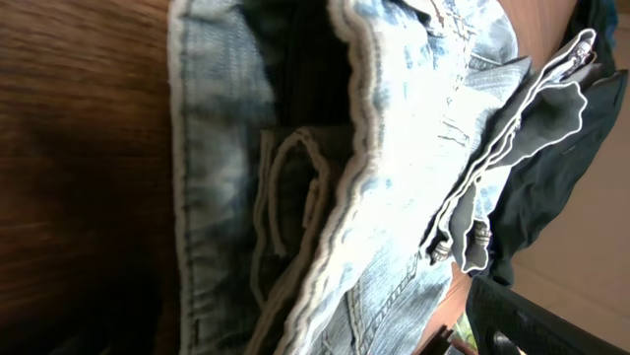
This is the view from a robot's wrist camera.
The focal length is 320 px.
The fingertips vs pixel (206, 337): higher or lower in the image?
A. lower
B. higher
B
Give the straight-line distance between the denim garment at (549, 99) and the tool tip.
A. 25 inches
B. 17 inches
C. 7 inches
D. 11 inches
D
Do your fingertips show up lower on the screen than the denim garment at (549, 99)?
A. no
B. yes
B
